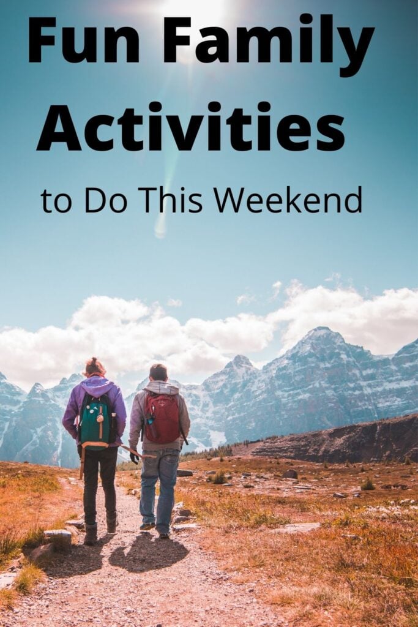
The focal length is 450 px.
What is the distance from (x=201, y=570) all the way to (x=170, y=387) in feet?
13.6

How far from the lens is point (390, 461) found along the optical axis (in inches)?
2709

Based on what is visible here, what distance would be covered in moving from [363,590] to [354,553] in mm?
2338

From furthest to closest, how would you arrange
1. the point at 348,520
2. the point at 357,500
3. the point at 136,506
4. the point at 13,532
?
the point at 357,500 > the point at 136,506 > the point at 348,520 > the point at 13,532

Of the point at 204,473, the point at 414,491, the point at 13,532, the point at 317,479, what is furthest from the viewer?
the point at 204,473

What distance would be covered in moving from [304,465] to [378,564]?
57.4m

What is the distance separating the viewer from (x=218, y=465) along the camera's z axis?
229 feet

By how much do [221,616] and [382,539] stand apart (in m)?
5.31

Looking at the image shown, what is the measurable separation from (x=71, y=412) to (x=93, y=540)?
280 centimetres

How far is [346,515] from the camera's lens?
45.2ft

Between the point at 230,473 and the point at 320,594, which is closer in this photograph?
the point at 320,594

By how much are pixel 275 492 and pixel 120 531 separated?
1830 cm

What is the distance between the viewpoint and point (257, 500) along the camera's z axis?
775 inches

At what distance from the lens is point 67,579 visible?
728cm

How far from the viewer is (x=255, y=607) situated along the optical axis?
5828 mm

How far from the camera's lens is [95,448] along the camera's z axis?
1003 centimetres

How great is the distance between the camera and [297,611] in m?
5.45

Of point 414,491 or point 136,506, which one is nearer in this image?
point 136,506

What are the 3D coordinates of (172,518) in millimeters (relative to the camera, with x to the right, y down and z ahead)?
(-1068, 6071, 13406)

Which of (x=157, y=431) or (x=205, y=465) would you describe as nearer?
(x=157, y=431)

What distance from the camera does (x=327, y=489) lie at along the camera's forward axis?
3198 cm

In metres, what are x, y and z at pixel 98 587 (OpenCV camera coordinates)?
(-1.68, 4.16, 6.88)

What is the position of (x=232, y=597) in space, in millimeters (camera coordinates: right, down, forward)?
(323, 3937, 6293)
